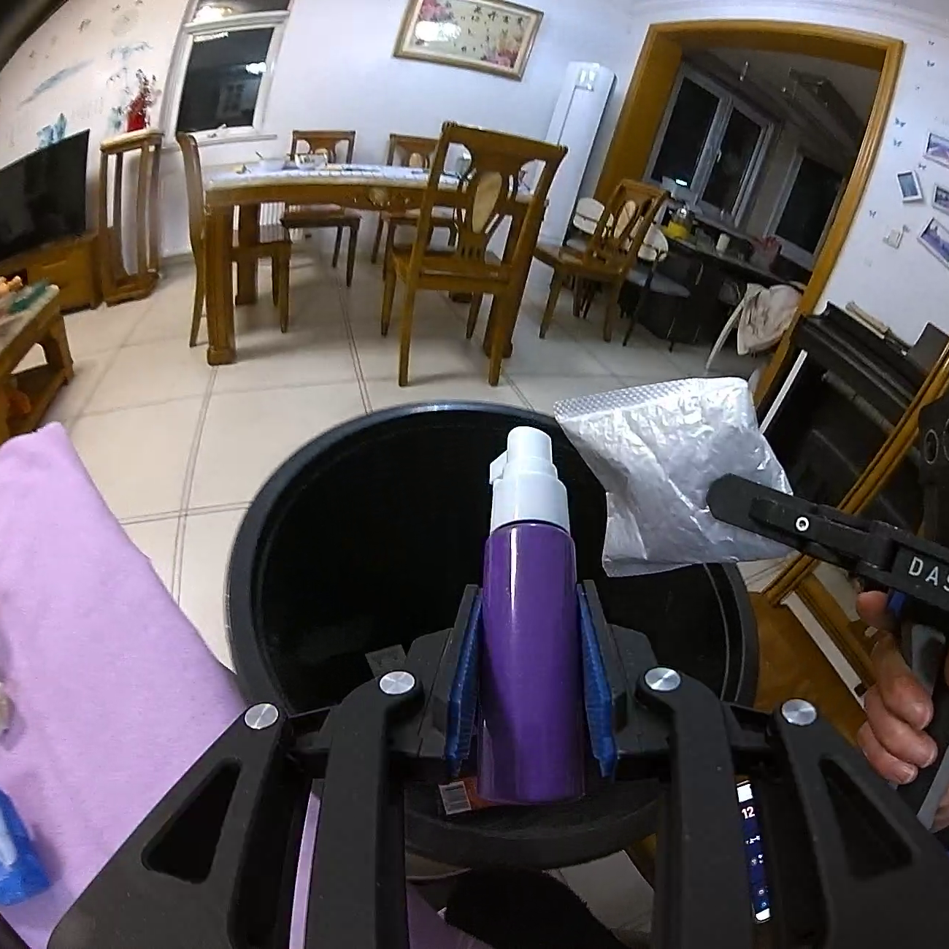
How far does the purple spray bottle at x=530, y=647 lie from the point of view of this shot? In inches, please. Digits only. -> 3.7
How wide do my fingers need to spread to hold the purple spray bottle at x=530, y=647? In inches, please. Digits only. -> 0.9
